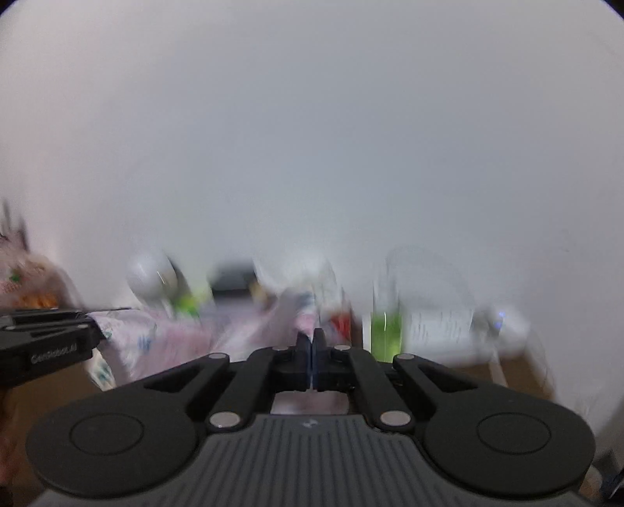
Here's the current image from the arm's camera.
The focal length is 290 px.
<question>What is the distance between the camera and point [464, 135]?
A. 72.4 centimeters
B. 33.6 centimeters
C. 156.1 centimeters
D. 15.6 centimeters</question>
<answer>B. 33.6 centimeters</answer>
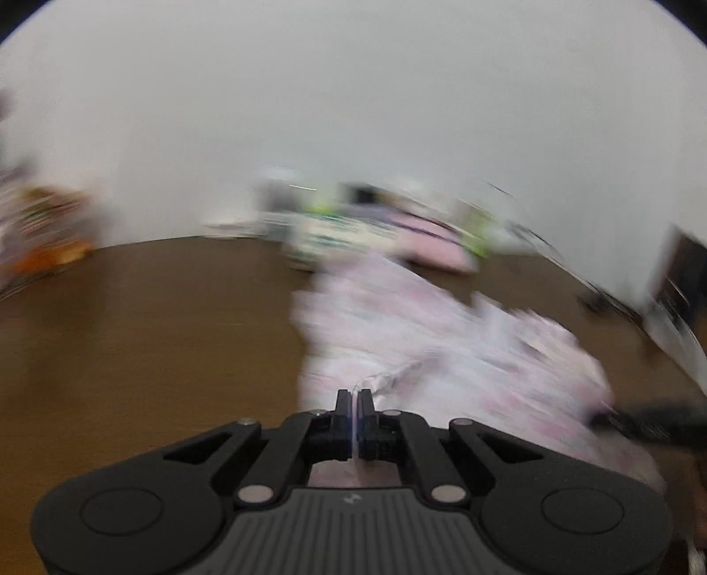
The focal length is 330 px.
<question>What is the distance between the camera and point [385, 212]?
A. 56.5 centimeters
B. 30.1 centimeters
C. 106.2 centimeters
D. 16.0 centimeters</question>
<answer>A. 56.5 centimeters</answer>
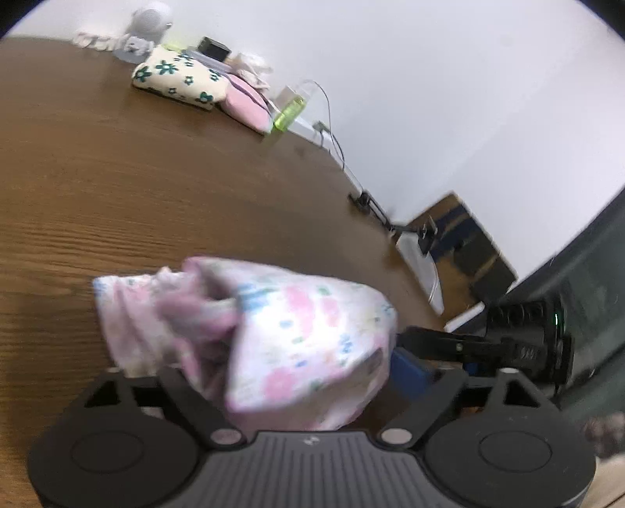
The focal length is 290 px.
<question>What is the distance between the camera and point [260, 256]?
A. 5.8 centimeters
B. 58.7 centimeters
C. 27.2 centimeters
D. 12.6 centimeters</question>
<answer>C. 27.2 centimeters</answer>
